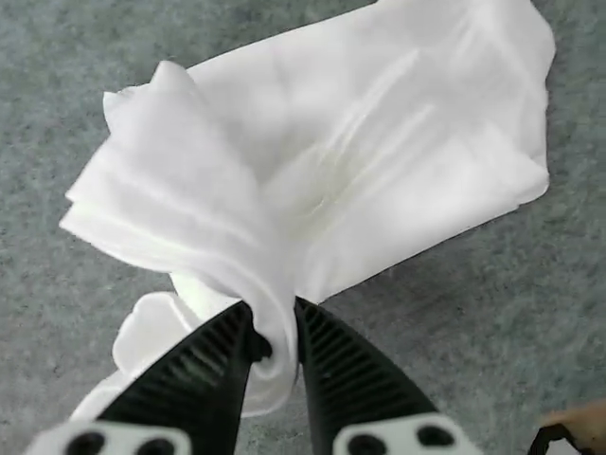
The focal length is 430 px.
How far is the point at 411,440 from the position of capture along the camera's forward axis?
2.83 inches

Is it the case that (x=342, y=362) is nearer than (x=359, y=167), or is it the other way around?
(x=342, y=362)

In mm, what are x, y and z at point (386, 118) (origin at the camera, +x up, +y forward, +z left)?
(47, 192, -42)

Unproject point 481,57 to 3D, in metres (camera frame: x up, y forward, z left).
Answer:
(0.073, 0.191, -0.083)

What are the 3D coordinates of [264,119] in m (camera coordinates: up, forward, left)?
(0.046, 0.191, 0.013)

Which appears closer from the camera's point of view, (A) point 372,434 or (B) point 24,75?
(A) point 372,434

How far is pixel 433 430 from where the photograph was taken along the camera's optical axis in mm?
75

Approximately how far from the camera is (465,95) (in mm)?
194

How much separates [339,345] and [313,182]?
0.108 metres

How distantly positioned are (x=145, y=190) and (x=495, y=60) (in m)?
0.158

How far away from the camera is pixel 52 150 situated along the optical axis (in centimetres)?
22.2

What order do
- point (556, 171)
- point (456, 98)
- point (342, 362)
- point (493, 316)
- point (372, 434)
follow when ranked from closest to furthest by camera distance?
point (372, 434) < point (342, 362) < point (456, 98) < point (556, 171) < point (493, 316)

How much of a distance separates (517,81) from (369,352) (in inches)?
6.13

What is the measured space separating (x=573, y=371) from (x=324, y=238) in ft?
0.580

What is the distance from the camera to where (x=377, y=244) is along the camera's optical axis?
20.3cm

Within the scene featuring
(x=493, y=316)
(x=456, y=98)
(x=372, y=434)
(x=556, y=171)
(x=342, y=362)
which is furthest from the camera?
(x=493, y=316)

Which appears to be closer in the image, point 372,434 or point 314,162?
point 372,434

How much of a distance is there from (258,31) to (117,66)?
0.231ft

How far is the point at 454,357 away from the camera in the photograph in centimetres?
25.1

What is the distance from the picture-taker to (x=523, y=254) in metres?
0.233

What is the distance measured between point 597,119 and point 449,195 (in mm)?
88

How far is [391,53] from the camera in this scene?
18.9cm

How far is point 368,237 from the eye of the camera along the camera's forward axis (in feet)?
0.665
